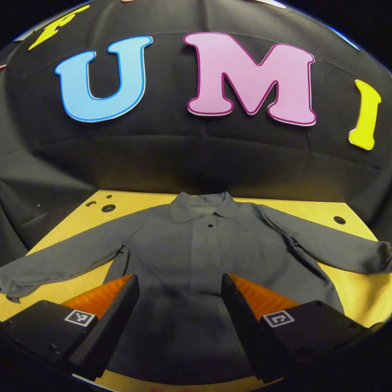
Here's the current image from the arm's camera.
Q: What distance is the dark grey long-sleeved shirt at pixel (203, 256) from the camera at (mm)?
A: approx. 383mm
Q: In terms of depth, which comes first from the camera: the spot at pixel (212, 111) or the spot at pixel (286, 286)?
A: the spot at pixel (286, 286)
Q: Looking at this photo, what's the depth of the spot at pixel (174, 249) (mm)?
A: approx. 403mm
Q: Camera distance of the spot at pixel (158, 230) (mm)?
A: approx. 467mm
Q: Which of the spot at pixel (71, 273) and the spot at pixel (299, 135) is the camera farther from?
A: the spot at pixel (299, 135)
